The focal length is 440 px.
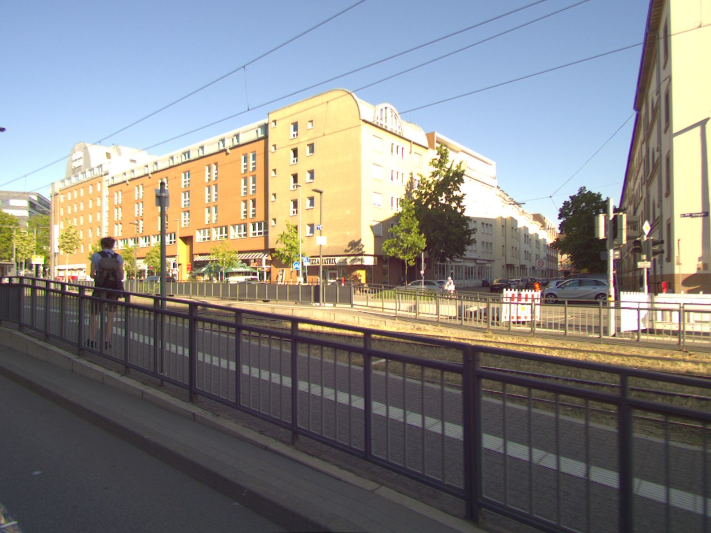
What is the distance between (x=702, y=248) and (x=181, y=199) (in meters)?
58.3

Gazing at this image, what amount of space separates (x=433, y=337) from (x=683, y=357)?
4969mm

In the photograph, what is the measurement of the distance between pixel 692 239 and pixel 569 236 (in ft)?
114

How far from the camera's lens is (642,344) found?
394 inches

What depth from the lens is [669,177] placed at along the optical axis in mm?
23044

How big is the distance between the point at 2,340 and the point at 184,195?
6075cm

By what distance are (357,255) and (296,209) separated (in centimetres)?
877

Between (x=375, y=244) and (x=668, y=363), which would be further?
(x=375, y=244)

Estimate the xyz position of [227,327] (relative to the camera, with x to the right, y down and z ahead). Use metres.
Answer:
(-3.85, 1.77, 13.12)

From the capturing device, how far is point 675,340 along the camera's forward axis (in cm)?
1091

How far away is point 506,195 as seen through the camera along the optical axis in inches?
3201

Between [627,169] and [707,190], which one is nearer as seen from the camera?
[707,190]

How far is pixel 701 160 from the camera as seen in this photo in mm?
20225

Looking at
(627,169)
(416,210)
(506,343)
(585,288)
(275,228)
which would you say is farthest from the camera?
(627,169)

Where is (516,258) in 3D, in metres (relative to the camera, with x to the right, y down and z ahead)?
(27.25, -1.35, 77.82)

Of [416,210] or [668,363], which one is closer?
[668,363]

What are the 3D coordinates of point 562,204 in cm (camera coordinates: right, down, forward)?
(2460, -729, 5492)

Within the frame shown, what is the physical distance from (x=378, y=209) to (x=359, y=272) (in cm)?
618

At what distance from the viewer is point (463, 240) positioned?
143ft

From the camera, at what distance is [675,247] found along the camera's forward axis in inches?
828

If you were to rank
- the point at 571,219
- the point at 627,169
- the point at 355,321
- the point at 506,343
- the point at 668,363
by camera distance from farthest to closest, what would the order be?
the point at 627,169 > the point at 571,219 > the point at 355,321 > the point at 506,343 > the point at 668,363

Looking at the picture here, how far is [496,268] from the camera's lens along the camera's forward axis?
70.8 metres

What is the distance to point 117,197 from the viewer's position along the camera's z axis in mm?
74481
